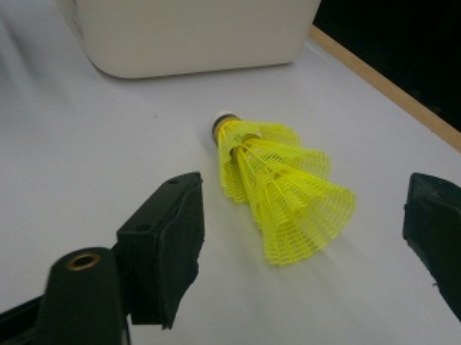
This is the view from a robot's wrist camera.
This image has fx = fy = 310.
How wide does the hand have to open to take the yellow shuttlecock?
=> 6.9 cm.
